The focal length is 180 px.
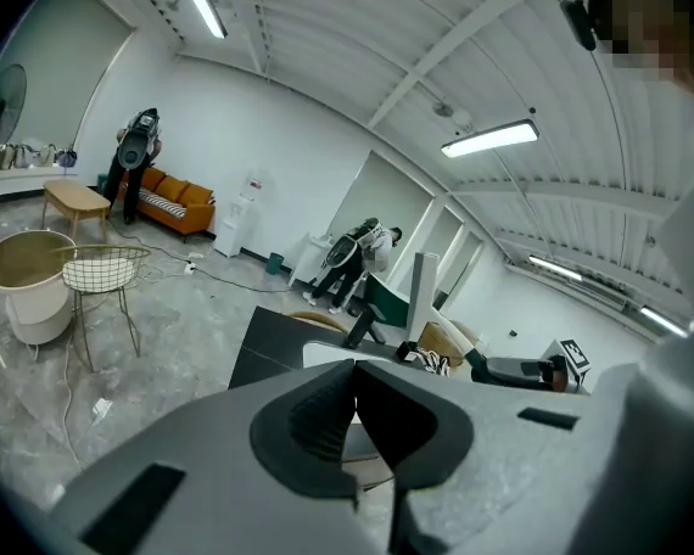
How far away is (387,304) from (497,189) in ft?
7.843

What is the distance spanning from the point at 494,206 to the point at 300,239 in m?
3.470

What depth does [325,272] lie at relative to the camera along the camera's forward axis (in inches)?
102.29

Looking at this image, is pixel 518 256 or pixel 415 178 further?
pixel 518 256

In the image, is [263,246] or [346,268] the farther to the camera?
[263,246]

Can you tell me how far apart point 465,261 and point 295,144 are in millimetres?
4149

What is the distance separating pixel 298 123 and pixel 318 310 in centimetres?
269.7

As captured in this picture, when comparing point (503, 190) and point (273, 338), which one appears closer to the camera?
point (273, 338)

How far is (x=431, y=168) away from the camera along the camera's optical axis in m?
2.623

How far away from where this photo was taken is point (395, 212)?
10.044 feet

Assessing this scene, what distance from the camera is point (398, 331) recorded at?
2.992m

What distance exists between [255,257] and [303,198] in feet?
3.911

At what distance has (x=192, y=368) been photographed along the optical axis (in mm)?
859

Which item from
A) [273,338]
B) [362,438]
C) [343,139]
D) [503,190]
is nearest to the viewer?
[362,438]

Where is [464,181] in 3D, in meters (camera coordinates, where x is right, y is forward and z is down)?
(2.030, 2.624, -1.646)

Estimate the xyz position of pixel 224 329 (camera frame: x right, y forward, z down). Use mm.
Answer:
(-963, 1279, 414)

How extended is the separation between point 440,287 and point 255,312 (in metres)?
4.133

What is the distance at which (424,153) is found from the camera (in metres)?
2.503

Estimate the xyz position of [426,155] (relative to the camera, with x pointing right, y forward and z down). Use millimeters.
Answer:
(1290, 2493, -1982)

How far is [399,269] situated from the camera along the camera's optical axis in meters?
3.445

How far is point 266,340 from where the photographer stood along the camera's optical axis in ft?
1.645

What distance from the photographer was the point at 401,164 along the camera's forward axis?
2727 mm

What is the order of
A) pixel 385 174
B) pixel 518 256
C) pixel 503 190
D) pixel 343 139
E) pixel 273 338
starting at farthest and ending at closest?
pixel 518 256 → pixel 385 174 → pixel 343 139 → pixel 503 190 → pixel 273 338
